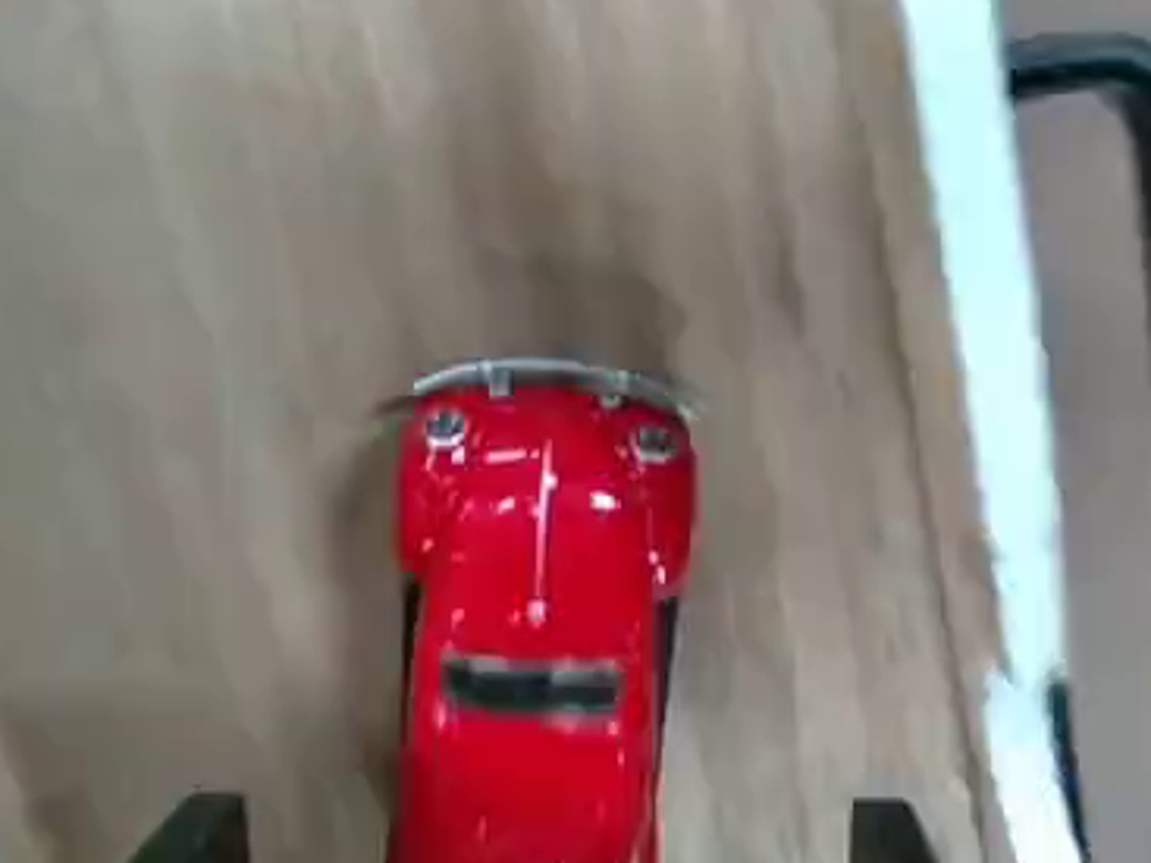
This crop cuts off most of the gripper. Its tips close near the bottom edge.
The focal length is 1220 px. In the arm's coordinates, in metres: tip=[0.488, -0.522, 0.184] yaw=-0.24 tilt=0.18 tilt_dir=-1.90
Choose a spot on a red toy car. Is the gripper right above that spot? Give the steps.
Red toy car: at (537, 704)
Where the gripper would land: (559, 806)
Offset right in the image ≈ -0.002 m
Offset up in the image ≈ 0.013 m
Image right, in the arm's axes = (cos(yaw), sin(yaw)) = (cos(-0.24), sin(-0.24)) = (0.971, -0.238)
Image up, in the arm's axes = (-sin(yaw), cos(yaw)) = (0.238, 0.971)
Move = offset right × image right + offset up × image up = -0.002 × (0.971, -0.238) + 0.013 × (0.238, 0.971) = (0.001, 0.013) m
Target = tip + move = (0.488, -0.522) + (0.001, 0.013) = (0.489, -0.509) m
Distance to move = √(0.001² + 0.013²) = 0.013 m
Lined up (within 0.02 m)? 0.013 < 0.02, so yes
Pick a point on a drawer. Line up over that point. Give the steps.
Drawer: at (205, 387)
Where the gripper would land: (559, 806)
Offset right in the image ≈ -0.058 m
Offset up in the image ≈ 0.044 m
Image right, in the arm's axes = (cos(yaw), sin(yaw)) = (cos(-0.24), sin(-0.24)) = (0.971, -0.238)
Image up, in the arm's axes = (-sin(yaw), cos(yaw)) = (0.238, 0.971)
Move = offset right × image right + offset up × image up = -0.058 × (0.971, -0.238) + 0.044 × (0.238, 0.971) = (-0.046, 0.057) m
Target = tip + move = (0.488, -0.522) + (-0.046, 0.057) = (0.442, -0.465) m
Distance to move = √((-0.046)² + 0.057²) = 0.073 m
Lined up already (within 0.02 m)? 0.073 ≥ 0.02, so no
